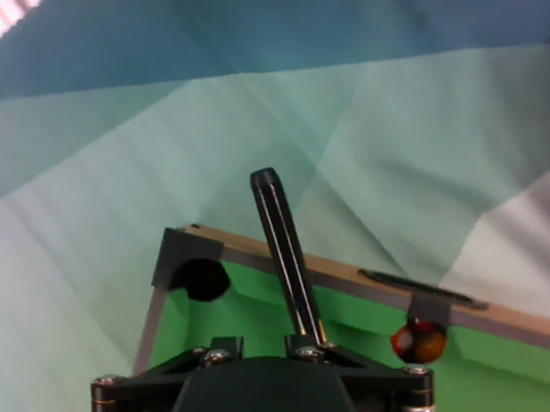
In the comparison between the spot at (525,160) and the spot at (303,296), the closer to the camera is the spot at (303,296).
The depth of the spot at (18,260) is 41 cm.
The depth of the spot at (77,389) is 41 cm.
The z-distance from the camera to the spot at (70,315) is 41 cm.
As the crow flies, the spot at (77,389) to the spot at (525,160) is 39 cm.
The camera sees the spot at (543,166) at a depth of 38 cm.
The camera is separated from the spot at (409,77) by 38 cm.
